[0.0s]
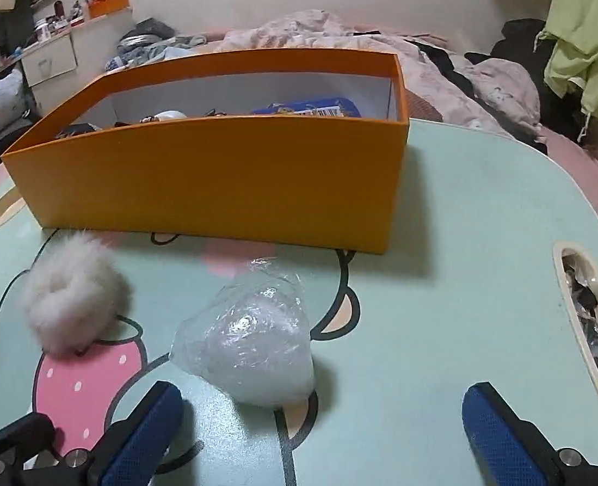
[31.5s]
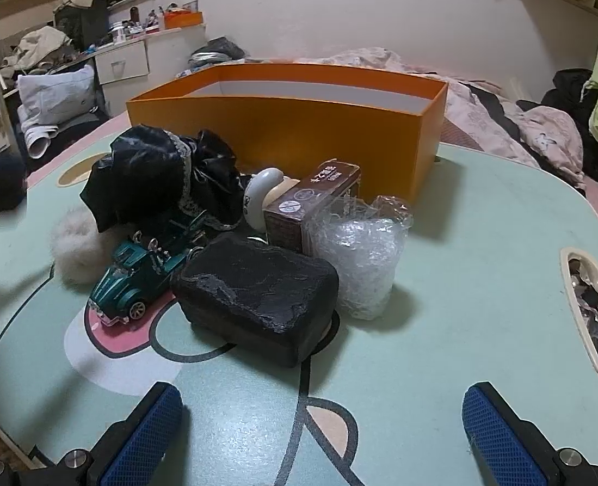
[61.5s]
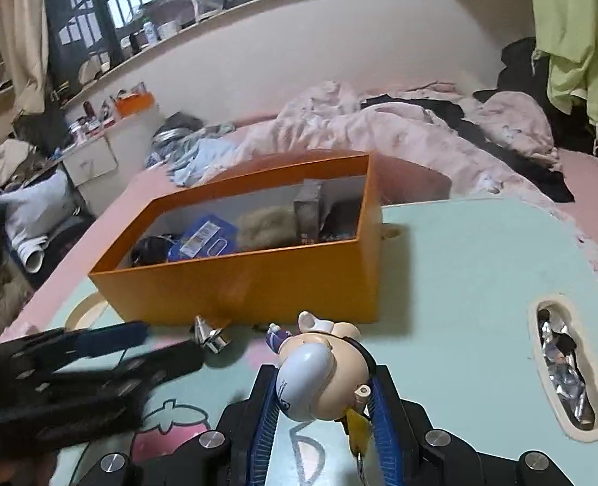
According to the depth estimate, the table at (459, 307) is 0.194m from the camera.
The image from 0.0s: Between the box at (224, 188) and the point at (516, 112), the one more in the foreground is the box at (224, 188).
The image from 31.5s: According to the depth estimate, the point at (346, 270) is 0.123m from the camera.
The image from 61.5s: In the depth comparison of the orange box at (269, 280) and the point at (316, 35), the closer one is the orange box at (269, 280).
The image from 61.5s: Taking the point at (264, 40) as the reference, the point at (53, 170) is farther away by 0.198m.
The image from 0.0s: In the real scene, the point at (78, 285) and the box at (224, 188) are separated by 0.075m, point to point.
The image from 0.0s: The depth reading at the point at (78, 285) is 0.117m.
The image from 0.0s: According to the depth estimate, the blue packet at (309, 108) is 0.174m from the camera.
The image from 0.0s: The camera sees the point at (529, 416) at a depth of 0.091m.
